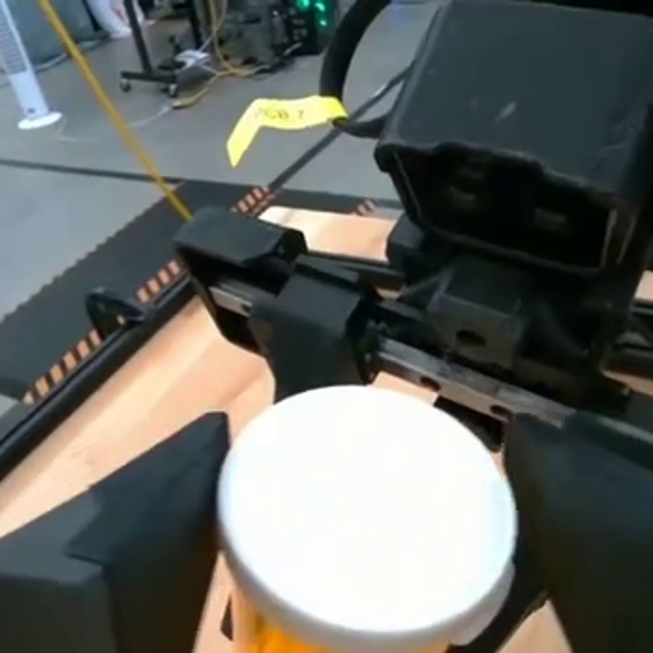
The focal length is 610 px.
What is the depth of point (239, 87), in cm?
405.7
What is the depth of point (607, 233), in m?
0.11
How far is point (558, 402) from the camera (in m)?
0.15
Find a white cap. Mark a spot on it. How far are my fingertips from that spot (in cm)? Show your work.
Where the fingertips would meet: pixel (366, 449), depth ~ 11.0 cm
White cap: pixel (254, 511), depth ~ 8.7 cm
Ahead = object depth - fingertip depth = 8.7 - 11.0 = -2.3 cm
Right of the fingertips ~ -1.8 cm
Down from the fingertips ~ 0.5 cm
Distance = sqrt(ahead**2 + right**2 + down**2) = sqrt((-2.3)**2 + (-1.8)**2 + 0.5**2) = 3.0 cm
